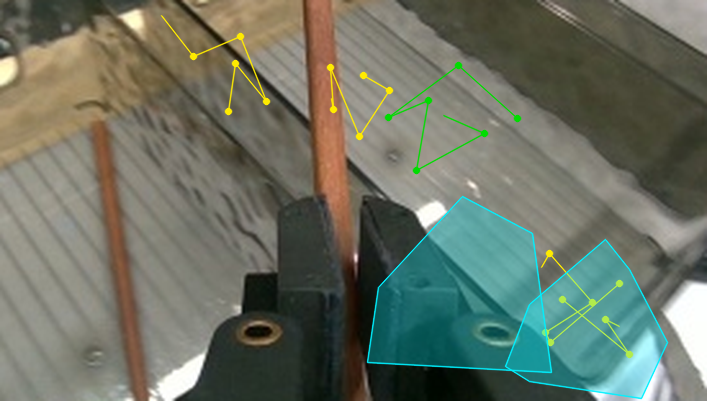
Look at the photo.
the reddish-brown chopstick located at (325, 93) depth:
4.8 inches.
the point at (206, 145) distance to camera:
8.6 inches.
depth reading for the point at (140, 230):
9.9 inches.
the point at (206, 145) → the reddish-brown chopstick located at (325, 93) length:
4.3 inches.
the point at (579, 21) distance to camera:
11.5 inches.
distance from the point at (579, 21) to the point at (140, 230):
9.4 inches.
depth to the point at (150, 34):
10.9 inches.
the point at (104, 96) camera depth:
11.1 inches.
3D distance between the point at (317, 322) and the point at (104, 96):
9.9 inches.
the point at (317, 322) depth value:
3.0 inches.
